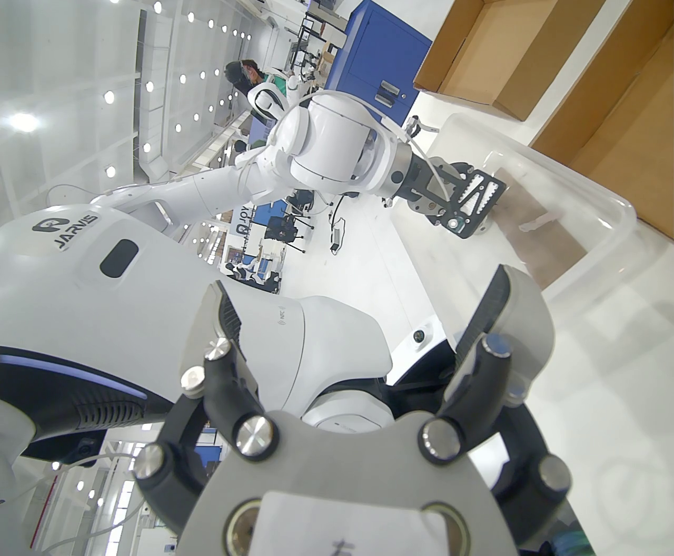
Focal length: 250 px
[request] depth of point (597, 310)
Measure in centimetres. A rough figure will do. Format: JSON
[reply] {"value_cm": 24}
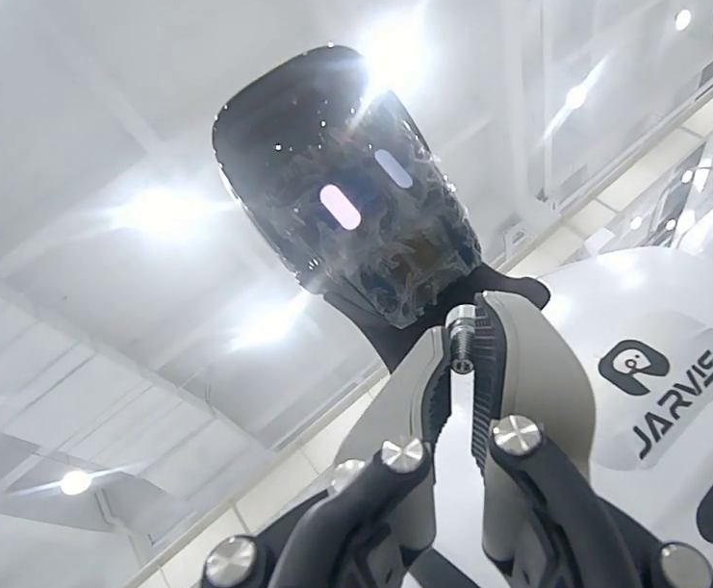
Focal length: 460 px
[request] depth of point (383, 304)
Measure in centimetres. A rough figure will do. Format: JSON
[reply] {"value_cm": 36}
